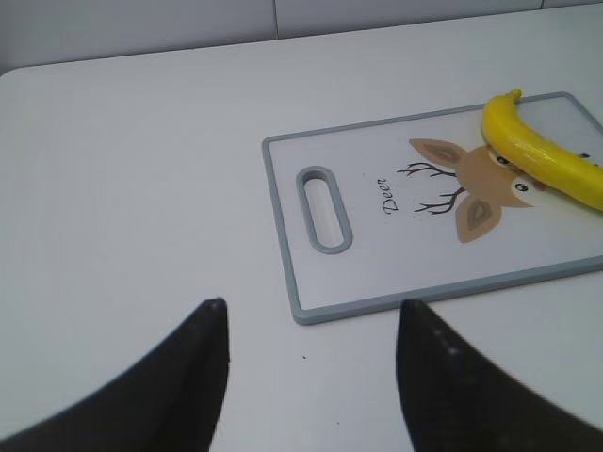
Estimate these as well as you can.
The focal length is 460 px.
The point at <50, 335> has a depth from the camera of 38.1 centimeters.
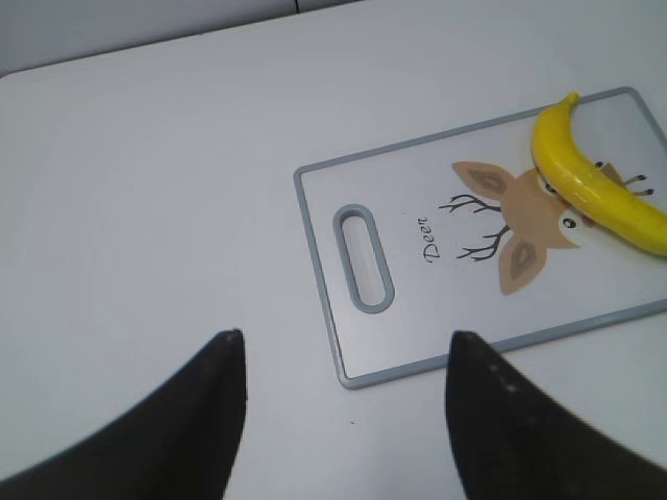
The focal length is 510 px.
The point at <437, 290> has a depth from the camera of 46.5 centimeters.
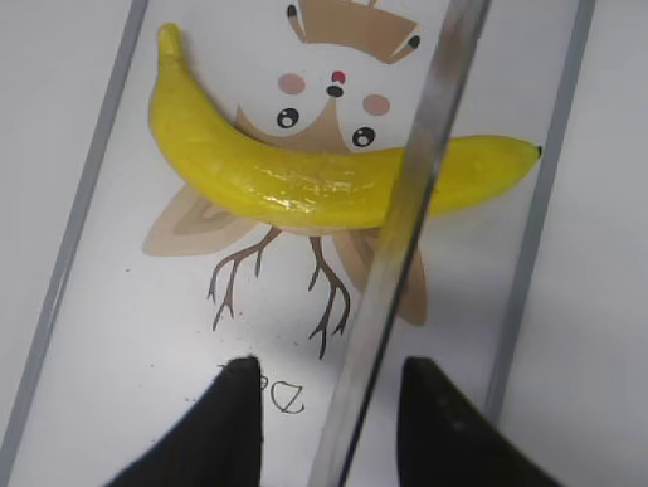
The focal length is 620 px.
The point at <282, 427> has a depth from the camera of 29.6 centimeters.
